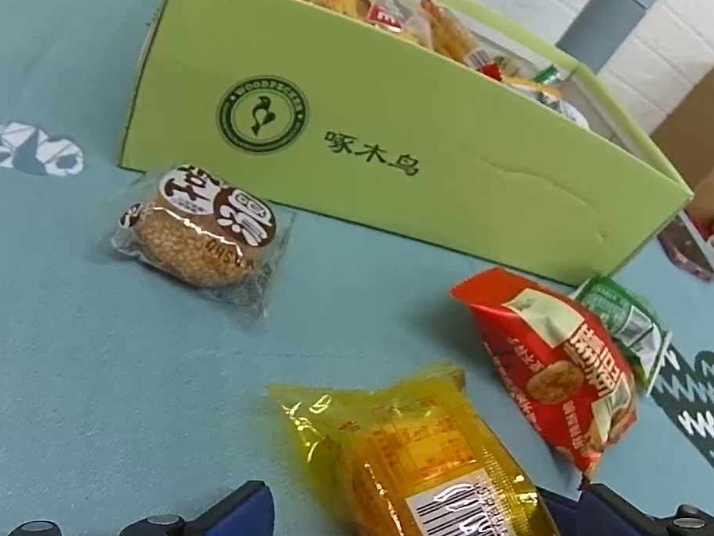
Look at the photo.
Let me know the length of the red pack located at (559, 363). Answer in a sentence. Answer: Measured end to end, the red pack located at (559, 363) is approximately 3.6 in.
would the red pack located at (559, 363) be more than 4 in across Answer: No
How long would a straight line from the red pack located at (559, 363) to the small green packet located at (633, 325) be? Answer in a sentence. Answer: The direct distance between the red pack located at (559, 363) and the small green packet located at (633, 325) works out to 3.8 in.
Need depth of the small green packet located at (633, 325) from the camera. Answer in a sentence. Answer: In this image, the depth of the small green packet located at (633, 325) is roughly 12.2 in.
